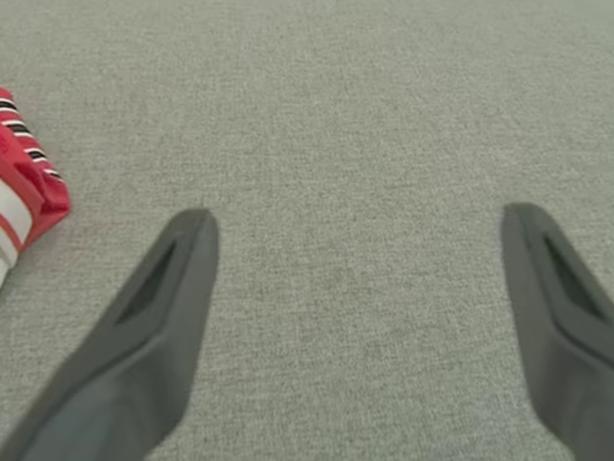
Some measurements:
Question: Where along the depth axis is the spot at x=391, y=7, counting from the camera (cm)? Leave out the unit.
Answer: 44.7

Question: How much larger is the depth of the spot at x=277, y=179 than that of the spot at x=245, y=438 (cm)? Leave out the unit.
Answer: 8.3

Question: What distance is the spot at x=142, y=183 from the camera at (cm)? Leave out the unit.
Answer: 29.3

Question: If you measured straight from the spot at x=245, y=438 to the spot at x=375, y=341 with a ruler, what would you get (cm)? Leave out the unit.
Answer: 5.3

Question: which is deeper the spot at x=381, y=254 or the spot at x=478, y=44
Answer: spot at x=478, y=44

